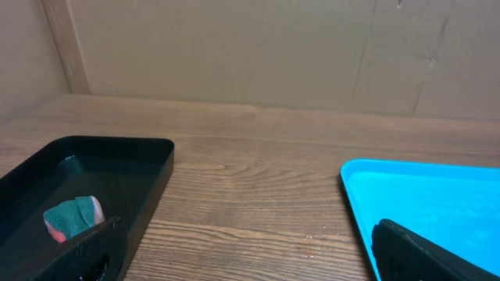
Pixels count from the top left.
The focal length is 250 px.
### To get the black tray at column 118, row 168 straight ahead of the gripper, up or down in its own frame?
down

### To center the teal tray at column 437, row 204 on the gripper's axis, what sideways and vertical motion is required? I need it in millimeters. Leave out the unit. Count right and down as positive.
251, 152

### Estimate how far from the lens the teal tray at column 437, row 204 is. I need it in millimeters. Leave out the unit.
337

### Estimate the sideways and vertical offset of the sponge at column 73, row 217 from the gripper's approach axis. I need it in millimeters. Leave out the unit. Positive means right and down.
-187, 117

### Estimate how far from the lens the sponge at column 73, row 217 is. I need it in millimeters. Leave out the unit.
265

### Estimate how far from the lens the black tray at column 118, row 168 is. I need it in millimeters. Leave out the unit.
384

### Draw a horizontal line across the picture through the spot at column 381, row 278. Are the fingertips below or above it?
above

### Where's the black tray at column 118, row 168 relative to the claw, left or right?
left

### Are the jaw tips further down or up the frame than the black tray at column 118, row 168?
down

